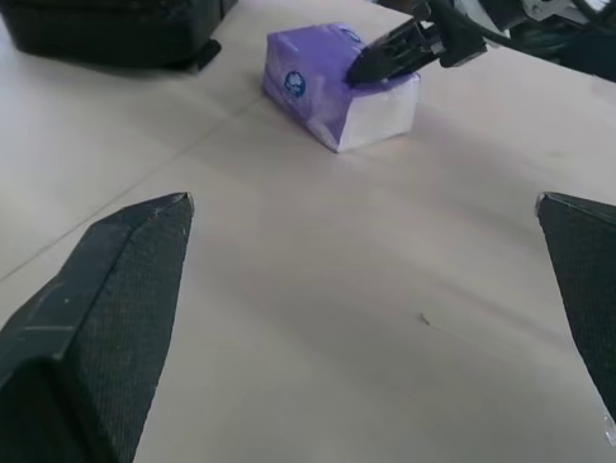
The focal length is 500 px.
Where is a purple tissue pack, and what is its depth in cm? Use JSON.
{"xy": [309, 60], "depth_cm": 38.6}
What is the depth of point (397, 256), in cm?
30.5
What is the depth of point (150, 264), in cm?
7.9
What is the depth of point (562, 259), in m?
0.09
